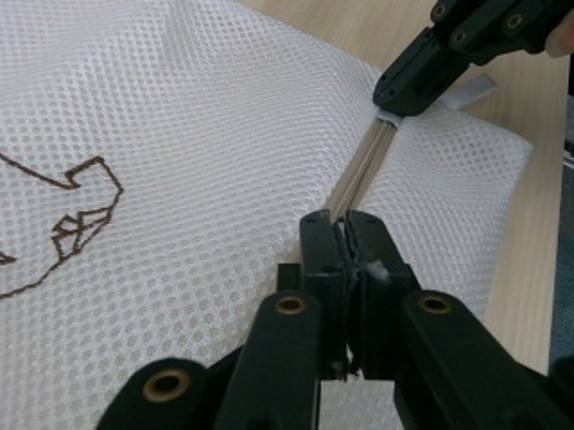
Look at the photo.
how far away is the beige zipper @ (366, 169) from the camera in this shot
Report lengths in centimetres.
approx. 17.6 centimetres

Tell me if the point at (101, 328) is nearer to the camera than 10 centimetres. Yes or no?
no

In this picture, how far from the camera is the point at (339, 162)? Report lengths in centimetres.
approx. 17.4 centimetres

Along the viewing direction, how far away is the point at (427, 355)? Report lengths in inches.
approx. 2.3 inches

